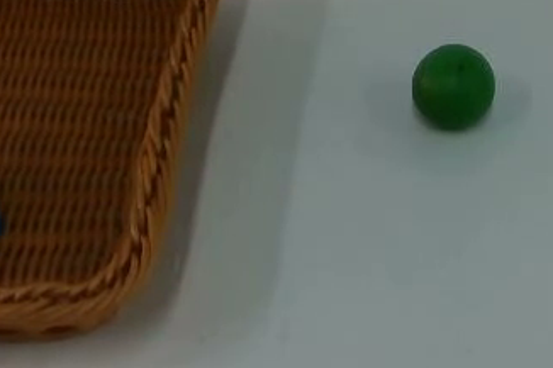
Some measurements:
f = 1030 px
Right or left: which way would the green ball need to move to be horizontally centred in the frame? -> left
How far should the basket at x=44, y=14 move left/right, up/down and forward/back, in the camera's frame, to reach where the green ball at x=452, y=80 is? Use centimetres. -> right 23; down 5; back 8
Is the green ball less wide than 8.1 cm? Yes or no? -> yes
